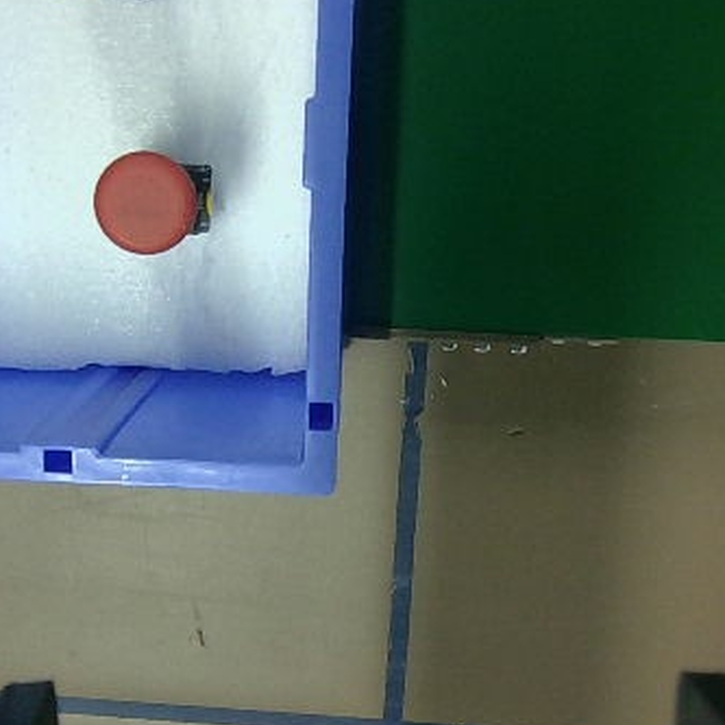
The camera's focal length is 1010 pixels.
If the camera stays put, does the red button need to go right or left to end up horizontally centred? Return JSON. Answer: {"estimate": "right"}
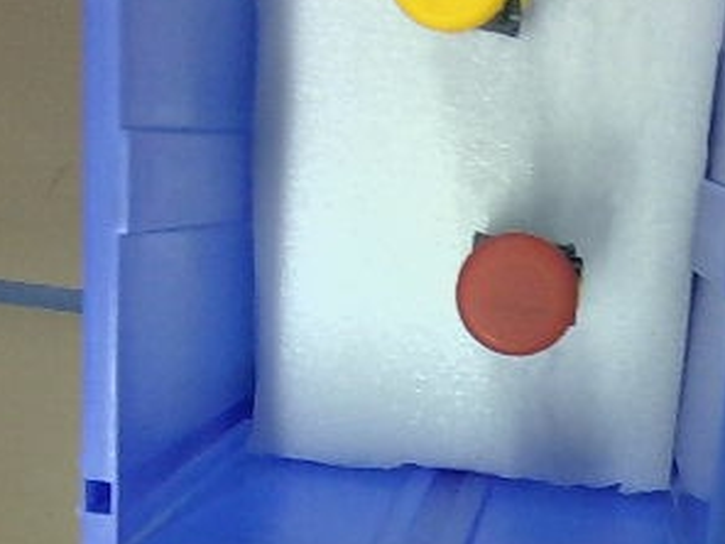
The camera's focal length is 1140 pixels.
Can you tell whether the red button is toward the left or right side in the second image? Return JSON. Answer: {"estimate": "right"}
